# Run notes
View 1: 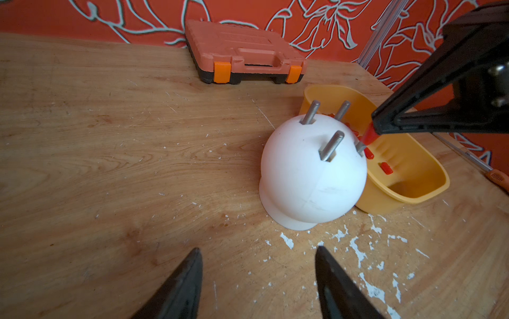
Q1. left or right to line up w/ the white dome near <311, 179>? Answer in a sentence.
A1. The answer is right.

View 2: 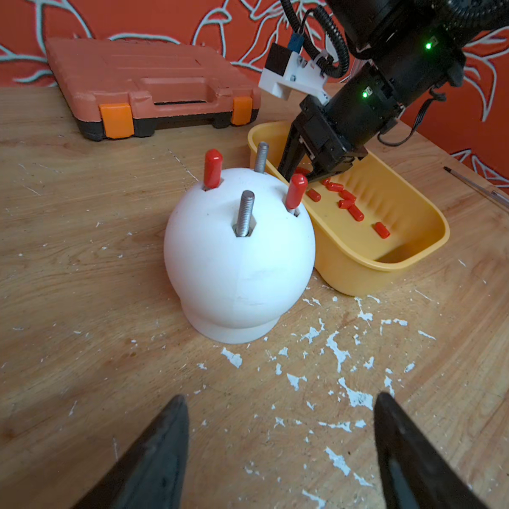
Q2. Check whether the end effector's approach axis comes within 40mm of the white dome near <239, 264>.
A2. Yes.

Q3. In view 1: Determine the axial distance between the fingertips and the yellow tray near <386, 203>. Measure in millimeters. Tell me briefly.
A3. 117mm forward.

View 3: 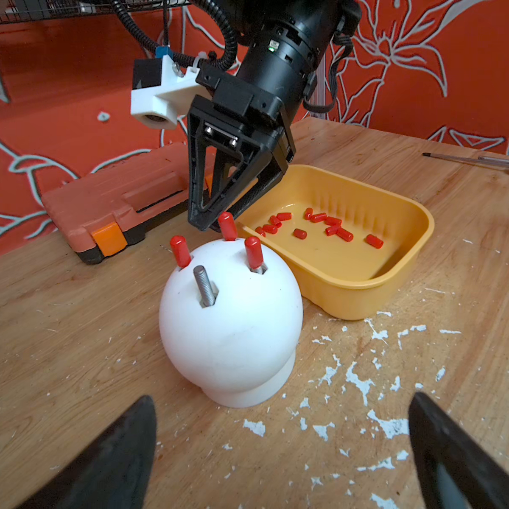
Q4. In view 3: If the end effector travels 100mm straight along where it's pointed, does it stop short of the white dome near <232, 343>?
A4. No.

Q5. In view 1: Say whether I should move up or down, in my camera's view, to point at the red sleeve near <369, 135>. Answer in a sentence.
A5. Go up to aim at the red sleeve near <369, 135>.

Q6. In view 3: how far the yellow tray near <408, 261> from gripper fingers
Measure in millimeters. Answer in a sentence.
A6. The gap is 212mm.

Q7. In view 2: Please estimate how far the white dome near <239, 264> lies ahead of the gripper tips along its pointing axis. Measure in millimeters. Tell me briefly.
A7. 91mm ahead.

